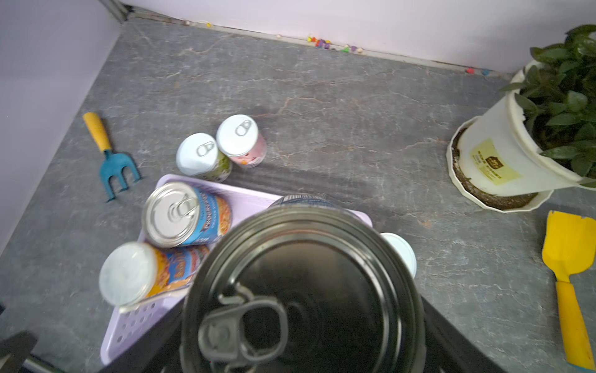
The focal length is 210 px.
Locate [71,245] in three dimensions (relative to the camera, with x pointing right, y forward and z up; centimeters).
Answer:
(-44.5, 40.9, -11.6)

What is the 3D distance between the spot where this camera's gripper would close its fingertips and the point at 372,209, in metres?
0.310

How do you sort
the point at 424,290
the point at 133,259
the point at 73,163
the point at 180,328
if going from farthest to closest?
the point at 73,163, the point at 424,290, the point at 133,259, the point at 180,328

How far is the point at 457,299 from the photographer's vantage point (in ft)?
1.091

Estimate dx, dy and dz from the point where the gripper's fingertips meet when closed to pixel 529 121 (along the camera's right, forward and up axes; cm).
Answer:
(26.8, 14.7, 11.6)

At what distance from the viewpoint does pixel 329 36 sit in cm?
45.0

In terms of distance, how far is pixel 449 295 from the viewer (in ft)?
1.099

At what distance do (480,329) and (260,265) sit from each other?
42.1 centimetres

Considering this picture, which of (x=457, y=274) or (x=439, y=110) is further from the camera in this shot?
(x=439, y=110)

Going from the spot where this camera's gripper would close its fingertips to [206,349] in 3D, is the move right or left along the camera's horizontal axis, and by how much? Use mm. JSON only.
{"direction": "left", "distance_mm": 31}

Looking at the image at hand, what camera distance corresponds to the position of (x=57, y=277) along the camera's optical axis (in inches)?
15.61

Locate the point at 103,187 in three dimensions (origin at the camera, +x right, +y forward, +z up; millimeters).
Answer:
(-405, 432, -11)

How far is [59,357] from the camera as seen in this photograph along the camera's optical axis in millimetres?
363

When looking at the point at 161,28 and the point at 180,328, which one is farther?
the point at 161,28

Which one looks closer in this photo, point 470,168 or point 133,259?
point 133,259

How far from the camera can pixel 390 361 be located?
0.072 meters

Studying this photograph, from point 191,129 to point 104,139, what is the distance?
0.599 ft

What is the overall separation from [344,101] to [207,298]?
16.70 inches

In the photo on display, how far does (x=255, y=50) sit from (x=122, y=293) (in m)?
0.479

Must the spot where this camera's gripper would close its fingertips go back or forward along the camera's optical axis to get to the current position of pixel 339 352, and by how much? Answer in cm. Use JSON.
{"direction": "back", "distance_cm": 2.1}

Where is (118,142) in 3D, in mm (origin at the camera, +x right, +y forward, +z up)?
(-392, 454, 80)

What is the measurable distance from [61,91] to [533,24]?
0.926m

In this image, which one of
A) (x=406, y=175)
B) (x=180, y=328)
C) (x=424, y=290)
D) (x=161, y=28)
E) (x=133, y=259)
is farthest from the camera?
(x=161, y=28)

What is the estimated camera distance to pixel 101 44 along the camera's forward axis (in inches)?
20.90

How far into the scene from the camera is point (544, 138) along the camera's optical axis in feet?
0.790

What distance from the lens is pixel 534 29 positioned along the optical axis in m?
0.319

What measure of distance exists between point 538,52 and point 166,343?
408mm
